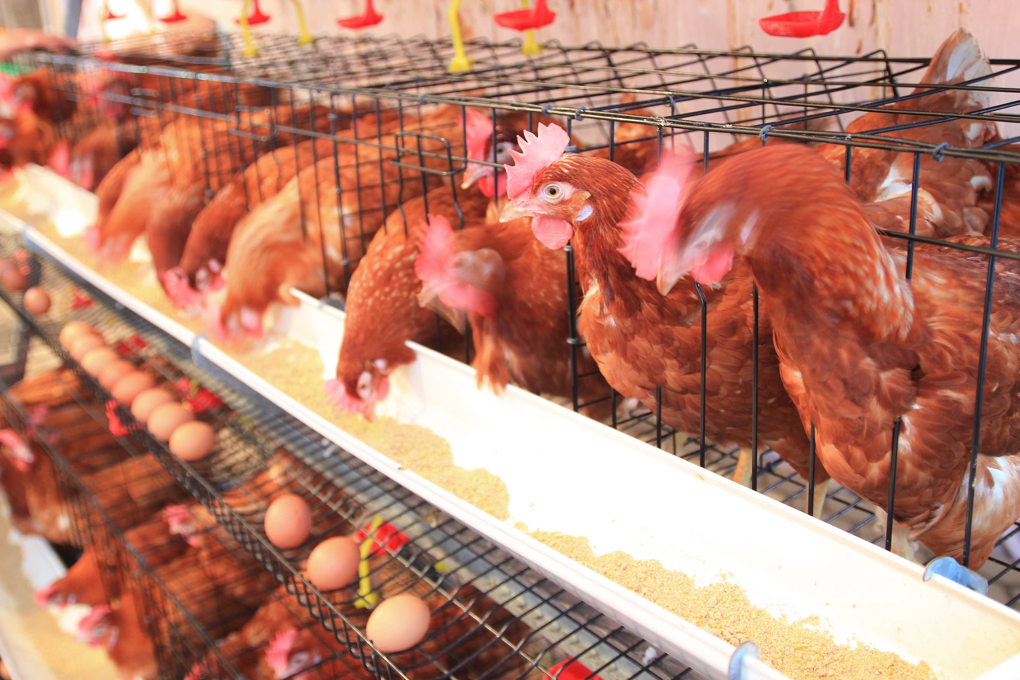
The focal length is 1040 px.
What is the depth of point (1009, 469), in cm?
62.6
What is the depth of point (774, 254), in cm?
55.3
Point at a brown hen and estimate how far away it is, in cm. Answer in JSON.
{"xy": [655, 320], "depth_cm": 68.4}
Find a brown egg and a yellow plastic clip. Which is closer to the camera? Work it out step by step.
Brown egg: pixel (398, 623), depth ≈ 78.5 cm
Yellow plastic clip: pixel (365, 569), depth ≈ 89.6 cm
Comparison: 78.5 < 89.6
Answer: brown egg
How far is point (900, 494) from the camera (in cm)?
61.1
